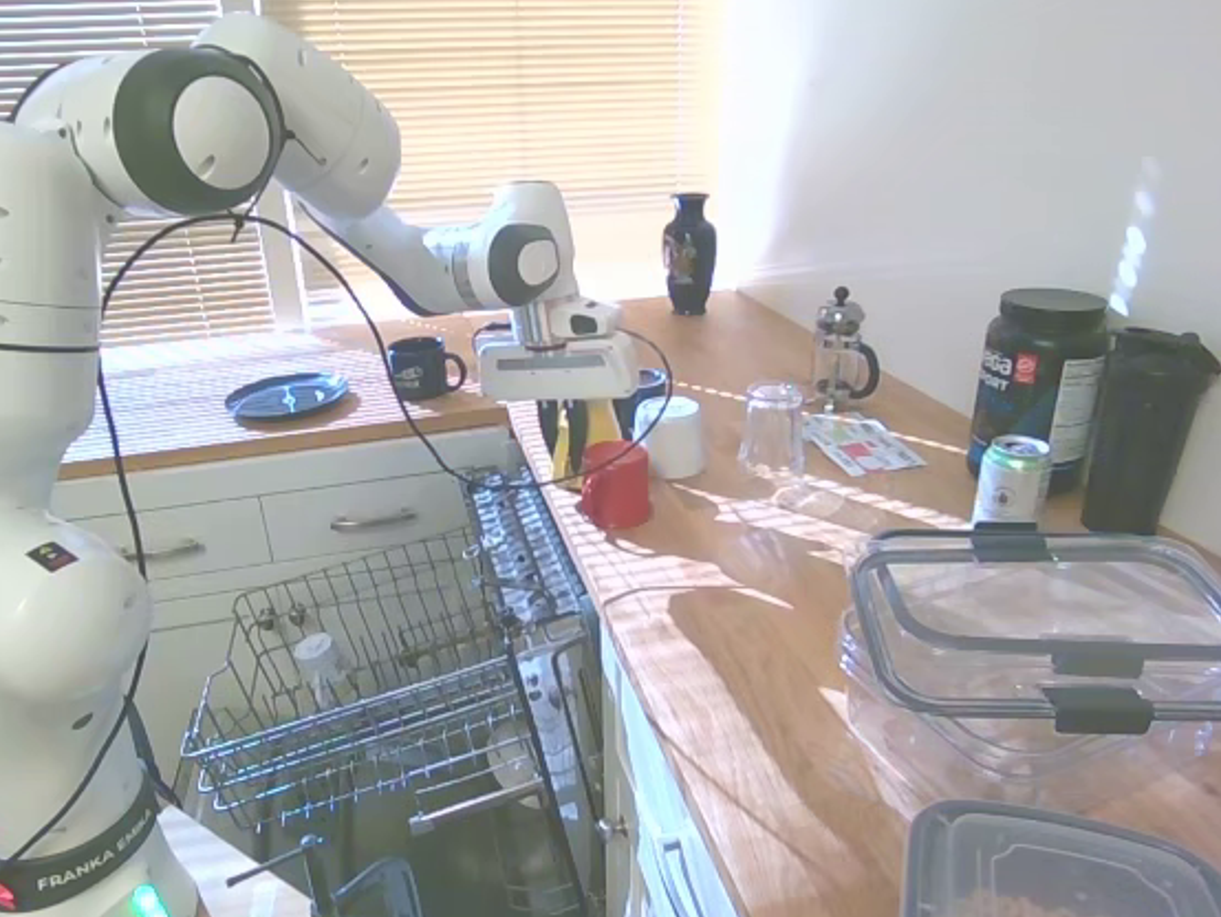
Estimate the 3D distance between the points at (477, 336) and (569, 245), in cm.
17.1
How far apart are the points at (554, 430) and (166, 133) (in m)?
0.615
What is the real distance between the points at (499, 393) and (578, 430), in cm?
10.8
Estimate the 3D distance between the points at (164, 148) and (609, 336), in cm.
54.8
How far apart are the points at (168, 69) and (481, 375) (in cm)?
58.3
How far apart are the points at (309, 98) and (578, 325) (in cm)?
40.6
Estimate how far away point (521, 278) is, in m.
0.883
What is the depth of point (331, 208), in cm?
73.3
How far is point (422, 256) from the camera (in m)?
0.916
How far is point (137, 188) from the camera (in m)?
0.553
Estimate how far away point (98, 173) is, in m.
0.562
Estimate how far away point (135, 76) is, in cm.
52.1
